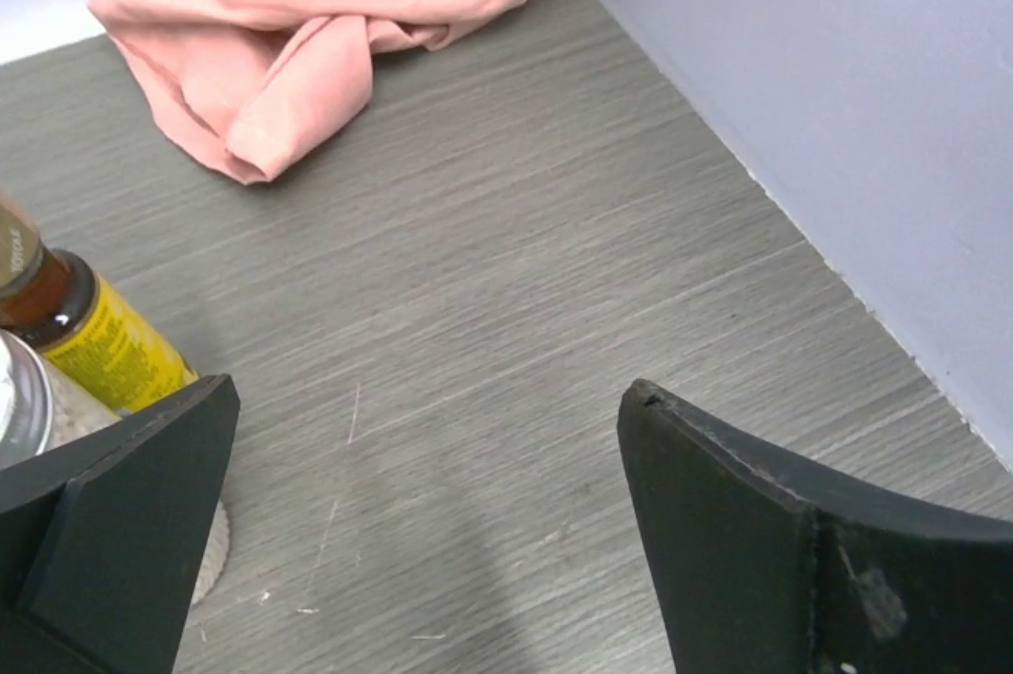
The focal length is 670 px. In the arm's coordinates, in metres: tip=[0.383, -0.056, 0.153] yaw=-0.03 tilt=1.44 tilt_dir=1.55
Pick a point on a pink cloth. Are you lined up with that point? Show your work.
Pink cloth: pixel (248, 19)
Where the gripper would land if lowered vertically: (447, 542)
Offset right in the picture ≈ -0.100 m
Offset up in the picture ≈ 0.255 m
Picture right, in the arm's axes = (cos(yaw), sin(yaw)) = (cos(-0.03), sin(-0.03)) = (1.000, -0.030)
Picture up, in the arm's axes = (-sin(yaw), cos(yaw)) = (0.030, 1.000)
Move = offset right × picture right + offset up × picture up = -0.100 × (1.000, -0.030) + 0.255 × (0.030, 1.000) = (-0.092, 0.258) m
Goal = tip + move = (0.383, -0.056) + (-0.092, 0.258) = (0.291, 0.202) m
Length of the move = √((-0.092)² + 0.258²) = 0.274 m
Lined up (within 0.02 m)? 0.274 ≥ 0.02, so no
